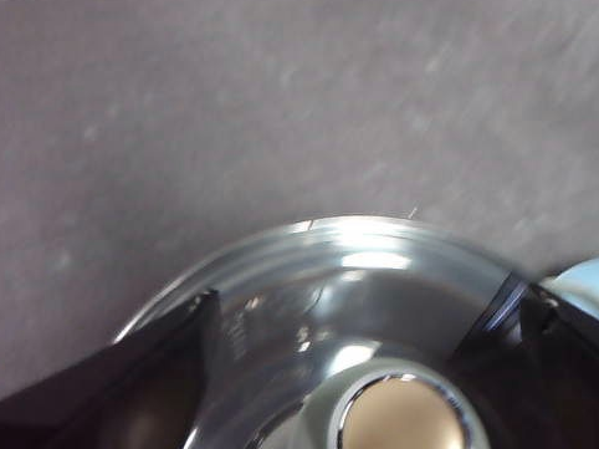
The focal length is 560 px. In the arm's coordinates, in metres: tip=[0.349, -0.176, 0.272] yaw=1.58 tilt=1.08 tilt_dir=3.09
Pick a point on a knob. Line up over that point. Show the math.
Knob: at (400, 439)
Where the gripper would land: (352, 401)
Offset right in the picture ≈ 0.015 m
Offset up in the picture ≈ -0.011 m
Picture right, in the arm's axes = (cos(yaw), sin(yaw)) = (cos(1.58), sin(1.58)) = (-0.009, 1.000)
Picture up, in the arm's axes = (-sin(yaw), cos(yaw)) = (-1.000, -0.009)
Move = offset right × picture right + offset up × picture up = 0.015 × (-0.009, 1.000) + (-0.011) × (-1.000, -0.009) = (0.011, 0.015) m
New position = tip + move = (0.349, -0.176) + (0.011, 0.015) = (0.360, -0.161) m
Length of the move = √(0.011² + 0.015²) = 0.019 m
Lined up to begin with (within 0.02 m)? 0.019 < 0.02, so yes
